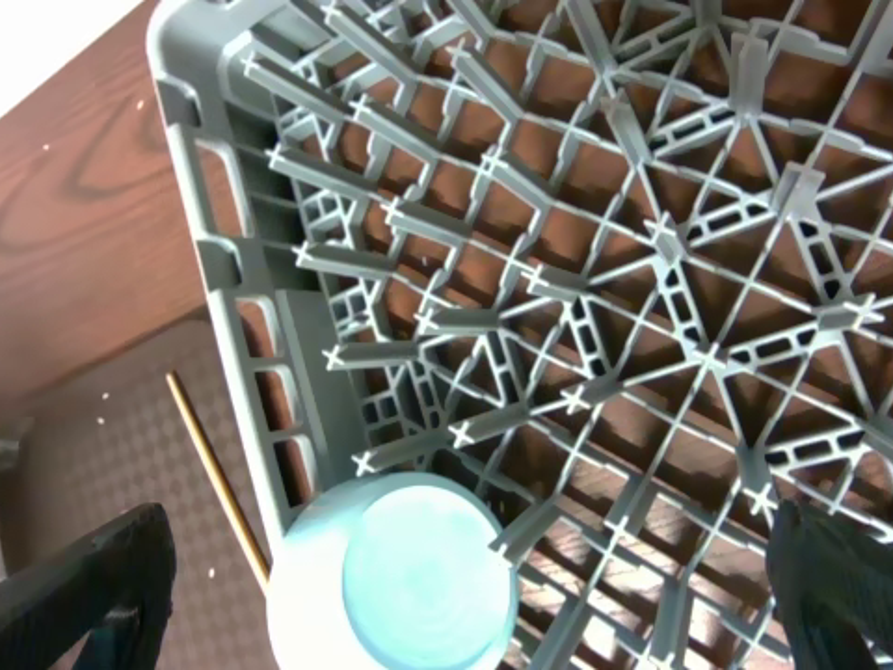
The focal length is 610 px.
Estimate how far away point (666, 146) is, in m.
0.299
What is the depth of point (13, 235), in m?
0.513
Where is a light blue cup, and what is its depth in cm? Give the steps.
Location: (393, 594)
Endpoints: (272, 571), (512, 571)
Size in pixels = 512 − 272 = 240 px
True size ≈ 10.9 cm
Depth = focal length × true size ÷ size in pixels = 610 × 10.9 ÷ 240 = 27.7 cm
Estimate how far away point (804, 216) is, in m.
0.277
